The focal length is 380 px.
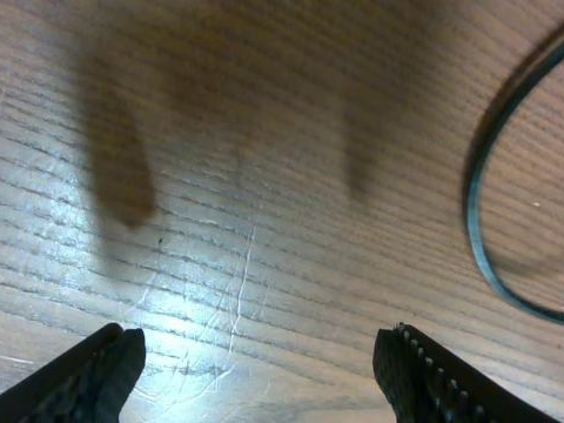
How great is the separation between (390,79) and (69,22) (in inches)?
3.51

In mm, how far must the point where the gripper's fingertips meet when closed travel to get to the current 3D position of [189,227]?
44

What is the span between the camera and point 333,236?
0.132 meters

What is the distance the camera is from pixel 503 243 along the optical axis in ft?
0.497

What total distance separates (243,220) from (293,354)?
61 millimetres

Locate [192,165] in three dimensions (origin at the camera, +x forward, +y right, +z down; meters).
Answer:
(0.112, -0.027, -0.014)

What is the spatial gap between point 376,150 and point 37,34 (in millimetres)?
100

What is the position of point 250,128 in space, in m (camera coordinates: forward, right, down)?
(0.112, -0.009, -0.024)

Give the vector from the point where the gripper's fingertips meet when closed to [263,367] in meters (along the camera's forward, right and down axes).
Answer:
(0.052, -0.001, 0.026)

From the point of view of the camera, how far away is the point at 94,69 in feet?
0.317

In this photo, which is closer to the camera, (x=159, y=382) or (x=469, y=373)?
(x=469, y=373)

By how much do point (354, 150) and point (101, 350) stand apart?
90 millimetres

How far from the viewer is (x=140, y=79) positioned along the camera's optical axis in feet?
0.328

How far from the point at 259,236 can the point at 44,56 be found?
7.8 cm

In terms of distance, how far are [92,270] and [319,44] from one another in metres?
0.097

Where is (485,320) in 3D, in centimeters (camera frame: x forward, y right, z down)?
(16.5, 8.6, 4.6)

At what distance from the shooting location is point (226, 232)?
122 millimetres

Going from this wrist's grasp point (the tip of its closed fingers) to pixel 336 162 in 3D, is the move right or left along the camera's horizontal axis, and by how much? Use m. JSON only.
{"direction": "right", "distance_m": 0.024}

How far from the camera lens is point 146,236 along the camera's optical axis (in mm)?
117

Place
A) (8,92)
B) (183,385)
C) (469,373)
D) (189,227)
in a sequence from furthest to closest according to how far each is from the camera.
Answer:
1. (183,385)
2. (189,227)
3. (8,92)
4. (469,373)

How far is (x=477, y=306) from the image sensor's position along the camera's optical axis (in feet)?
0.528

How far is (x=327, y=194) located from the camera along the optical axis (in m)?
0.126

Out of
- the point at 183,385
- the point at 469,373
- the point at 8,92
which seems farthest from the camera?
the point at 183,385

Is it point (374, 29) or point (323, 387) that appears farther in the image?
point (323, 387)

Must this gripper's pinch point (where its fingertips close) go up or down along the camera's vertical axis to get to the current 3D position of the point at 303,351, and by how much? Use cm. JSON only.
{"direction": "down", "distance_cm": 2.1}

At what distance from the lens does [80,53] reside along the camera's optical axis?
0.309ft

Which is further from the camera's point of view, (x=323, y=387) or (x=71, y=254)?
(x=323, y=387)
